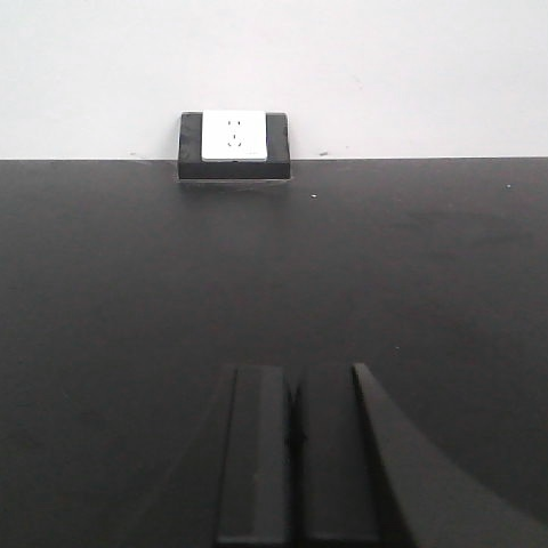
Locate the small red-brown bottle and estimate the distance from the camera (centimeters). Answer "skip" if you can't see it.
skip

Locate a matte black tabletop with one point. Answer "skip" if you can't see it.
474,263

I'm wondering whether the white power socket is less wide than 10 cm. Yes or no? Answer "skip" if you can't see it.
Yes

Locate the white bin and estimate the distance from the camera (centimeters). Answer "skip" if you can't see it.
skip

